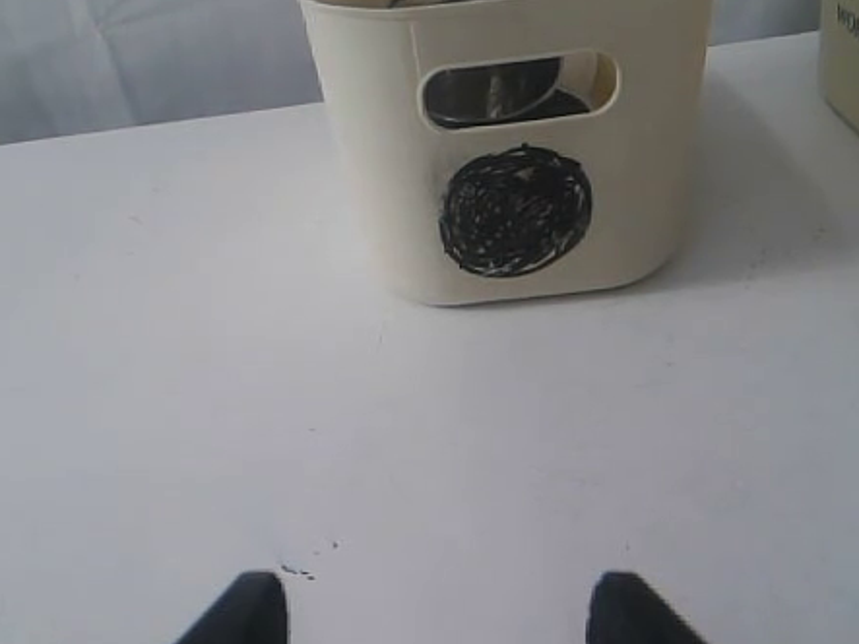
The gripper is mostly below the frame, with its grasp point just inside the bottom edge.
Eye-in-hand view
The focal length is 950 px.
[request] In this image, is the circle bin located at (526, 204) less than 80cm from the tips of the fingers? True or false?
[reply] True.
